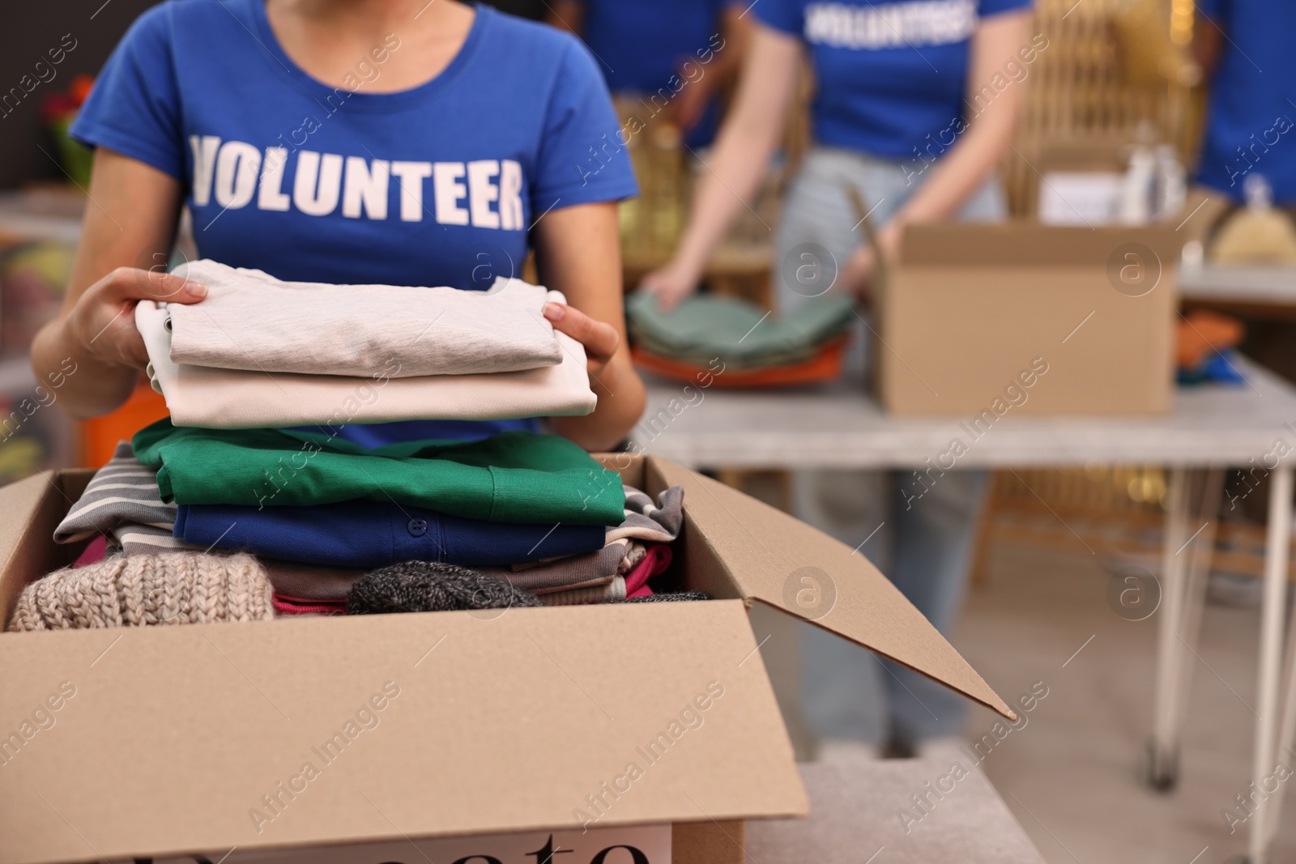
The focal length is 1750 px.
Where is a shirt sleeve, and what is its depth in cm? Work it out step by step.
Location: (581, 140)
Endpoints: (578, 41), (582, 202)
Apparent size = sqrt((582 - 578)^2 + (202 - 41)^2) = 161 px
True size: about 13.8 cm
Depth = focal length * true size / apparent size = 1750 * 13.8 / 161 = 150.0 cm
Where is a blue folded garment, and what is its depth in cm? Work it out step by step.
Location: (376, 535)
Endpoints: (178, 527), (602, 546)
Apparent size = sqrt((602 - 178)^2 + (546 - 527)^2) = 424 px
True size: about 27.2 cm
Depth = focal length * true size / apparent size = 1750 * 27.2 / 424 = 112.3 cm
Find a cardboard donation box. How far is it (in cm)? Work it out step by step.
Location: (1028, 321)
Endpoints: (878, 329), (1176, 311)
Apparent size = sqrt((1176 - 878)^2 + (329 - 311)^2) = 299 px
True size: about 36.5 cm
Depth = focal length * true size / apparent size = 1750 * 36.5 / 299 = 213.6 cm
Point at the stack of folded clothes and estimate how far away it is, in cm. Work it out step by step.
Location: (381, 513)
Endpoints: (86, 492), (677, 529)
Apparent size = sqrt((677 - 86)^2 + (529 - 492)^2) = 592 px
True size: about 38.2 cm
Depth = focal length * true size / apparent size = 1750 * 38.2 / 592 = 112.9 cm
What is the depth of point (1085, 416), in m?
2.159
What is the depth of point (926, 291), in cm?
213.0
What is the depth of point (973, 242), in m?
2.091
